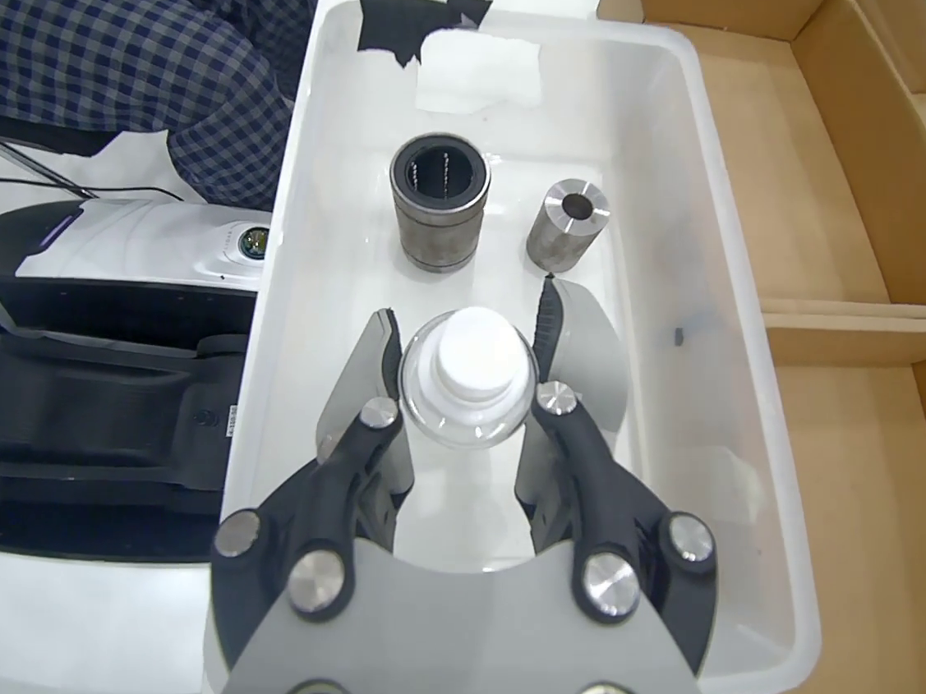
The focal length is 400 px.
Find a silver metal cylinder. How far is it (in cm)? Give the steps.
Position in the image: (573, 214)
Edges: (534, 263), (594, 186)
Span in the image = √((594 − 534)² + (263 − 186)²) = 98 px
True span ≈ 6.1 cm
Distance = focal length × true span / span in the image = 400 × 6.1 / 98 = 24.9 cm
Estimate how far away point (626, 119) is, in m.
0.257
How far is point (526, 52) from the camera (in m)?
0.215
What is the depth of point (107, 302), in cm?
49.1
